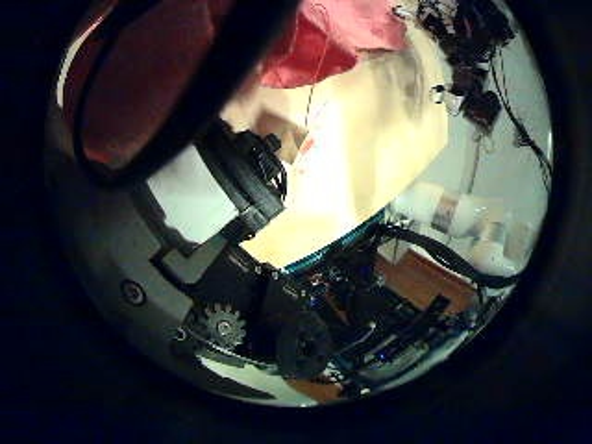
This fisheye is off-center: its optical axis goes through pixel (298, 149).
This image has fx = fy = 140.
From the camera, how far is the spot at pixel column 407, row 126? Measure in inches. about 8.8 inches
What's the straight distance from the spot at pixel column 407, row 126 over to the spot at pixel column 365, row 60? Measure in inches. about 6.1 inches
Which is the more faraway one, the spot at pixel column 354, row 137 or the spot at pixel column 400, row 156? the spot at pixel column 400, row 156
Ranking the spot at pixel column 396, row 100 and the spot at pixel column 365, row 60 by distance from the camera, which comes out farther? the spot at pixel column 396, row 100
Is the spot at pixel column 372, row 63 further back in the scene than the spot at pixel column 232, row 119? Yes or no? yes
Judging from the image, how far is the spot at pixel column 232, row 119 from the spot at pixel column 372, row 63? Measure in inches. about 7.9 inches
